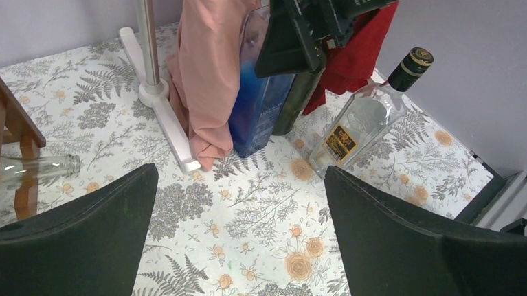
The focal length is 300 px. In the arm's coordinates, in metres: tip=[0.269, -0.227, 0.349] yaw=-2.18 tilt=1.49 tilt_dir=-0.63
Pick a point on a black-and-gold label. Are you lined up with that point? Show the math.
Black-and-gold label: pixel (339, 144)
Where the gripper would land if lowered straight down: (201, 282)
Offset right in the picture: about 0.197 m
Offset up in the picture: about 0.190 m
Picture right, in the arm's axes = (cos(yaw), sin(yaw)) = (cos(-2.18), sin(-2.18)) = (-0.572, -0.820)
Picture up, in the arm's axes = (-sin(yaw), cos(yaw)) = (0.820, -0.572)
Move = offset right * picture right + offset up * picture up = 0.197 * (-0.572, -0.820) + 0.190 * (0.820, -0.572) = (0.043, -0.270) m
Goal = tip + move = (0.269, -0.227) + (0.043, -0.270) = (0.312, -0.497) m
Length of the move = sqrt(0.043^2 + (-0.270)^2) = 0.273 m
Lined up (within 0.02 m)? 0.273 >= 0.02, so no
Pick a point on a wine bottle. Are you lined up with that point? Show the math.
Wine bottle: pixel (373, 110)
Where the gripper would land if lowered straight down: (201, 282)
Offset right in the picture: about 0.208 m
Offset up in the picture: about 0.190 m
Picture right, in the arm's axes = (cos(yaw), sin(yaw)) = (cos(-2.18), sin(-2.18)) = (-0.572, -0.820)
Picture up, in the arm's axes = (-sin(yaw), cos(yaw)) = (0.820, -0.572)
Move = offset right * picture right + offset up * picture up = 0.208 * (-0.572, -0.820) + 0.190 * (0.820, -0.572) = (0.037, -0.279) m
Goal = tip + move = (0.269, -0.227) + (0.037, -0.279) = (0.306, -0.506) m
Length of the move = sqrt(0.037^2 + (-0.279)^2) = 0.281 m
Lined up (within 0.02 m)? 0.281 >= 0.02, so no
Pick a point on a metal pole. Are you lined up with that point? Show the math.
Metal pole: pixel (149, 50)
Where the gripper would land if lowered straight down: (201, 282)
Offset right in the picture: about -0.120 m
Offset up in the picture: about 0.316 m
Picture right, in the arm's axes = (cos(yaw), sin(yaw)) = (cos(-2.18), sin(-2.18)) = (-0.572, -0.820)
Picture up, in the arm's axes = (-sin(yaw), cos(yaw)) = (0.820, -0.572)
Move = offset right * picture right + offset up * picture up = -0.120 * (-0.572, -0.820) + 0.316 * (0.820, -0.572) = (0.328, -0.082) m
Goal = tip + move = (0.269, -0.227) + (0.328, -0.082) = (0.597, -0.309) m
Length of the move = sqrt(0.328^2 + (-0.082)^2) = 0.338 m
Lined up (within 0.02 m)? 0.338 >= 0.02, so no
